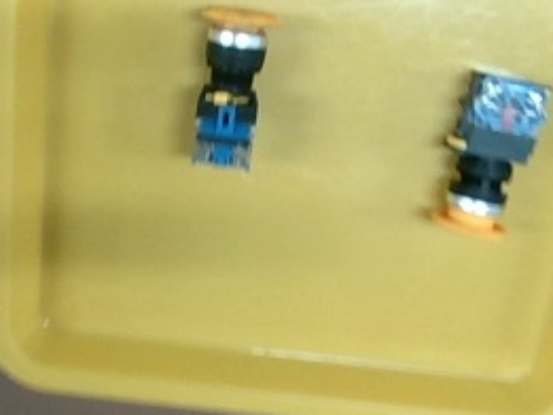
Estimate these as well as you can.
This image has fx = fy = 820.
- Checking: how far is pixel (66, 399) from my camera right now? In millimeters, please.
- about 470 mm
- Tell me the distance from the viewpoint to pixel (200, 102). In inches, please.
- about 15.6 in
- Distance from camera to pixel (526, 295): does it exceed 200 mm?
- yes
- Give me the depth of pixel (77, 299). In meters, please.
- about 0.457 m
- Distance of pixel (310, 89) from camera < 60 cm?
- yes
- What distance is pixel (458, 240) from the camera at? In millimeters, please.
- about 451 mm
